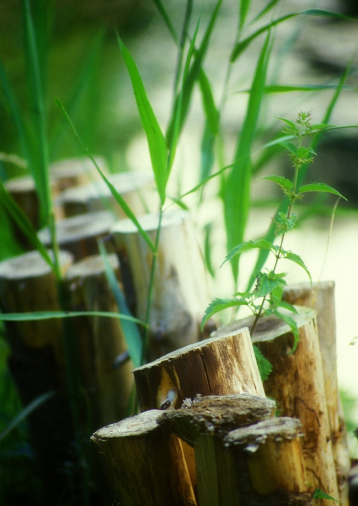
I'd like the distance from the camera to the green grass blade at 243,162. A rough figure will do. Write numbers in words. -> thirty-two inches
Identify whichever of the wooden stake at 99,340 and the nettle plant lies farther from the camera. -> the wooden stake
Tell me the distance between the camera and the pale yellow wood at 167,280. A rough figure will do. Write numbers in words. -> thirty-four inches
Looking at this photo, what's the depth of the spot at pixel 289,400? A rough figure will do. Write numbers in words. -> twenty-eight inches
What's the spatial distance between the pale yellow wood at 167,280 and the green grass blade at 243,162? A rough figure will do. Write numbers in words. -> seven inches
